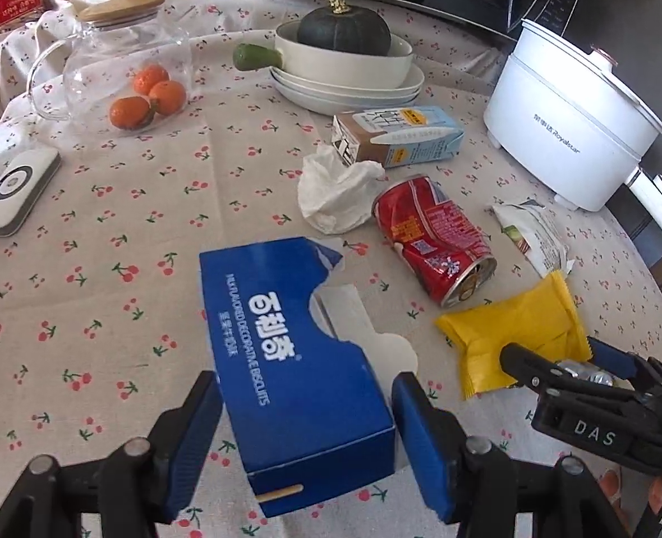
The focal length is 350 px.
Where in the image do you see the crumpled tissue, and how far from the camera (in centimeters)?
(337, 196), 21.6 centimeters

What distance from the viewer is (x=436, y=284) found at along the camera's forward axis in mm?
203

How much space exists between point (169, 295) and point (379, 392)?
13.9 cm

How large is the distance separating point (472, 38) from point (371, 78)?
296 mm

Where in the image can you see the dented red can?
(432, 240)

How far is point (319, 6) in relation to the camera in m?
0.352

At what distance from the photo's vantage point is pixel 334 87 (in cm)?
28.8

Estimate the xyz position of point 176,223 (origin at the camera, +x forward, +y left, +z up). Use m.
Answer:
(0.215, 0.103, 0.032)

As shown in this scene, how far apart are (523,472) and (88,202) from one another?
0.953 ft

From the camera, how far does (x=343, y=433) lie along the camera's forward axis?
3.50 inches

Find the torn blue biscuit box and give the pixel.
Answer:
(288, 355)

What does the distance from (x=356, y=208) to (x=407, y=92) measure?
16.3 cm

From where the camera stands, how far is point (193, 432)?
0.266ft

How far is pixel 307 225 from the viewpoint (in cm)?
23.6

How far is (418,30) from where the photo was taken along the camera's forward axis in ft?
1.292

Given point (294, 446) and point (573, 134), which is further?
point (573, 134)

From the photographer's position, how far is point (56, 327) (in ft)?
0.505

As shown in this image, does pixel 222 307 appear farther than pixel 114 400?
No

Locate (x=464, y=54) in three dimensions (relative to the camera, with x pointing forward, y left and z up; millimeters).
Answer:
(441, -217, 343)

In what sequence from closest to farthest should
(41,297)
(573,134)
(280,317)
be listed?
(280,317) < (41,297) < (573,134)
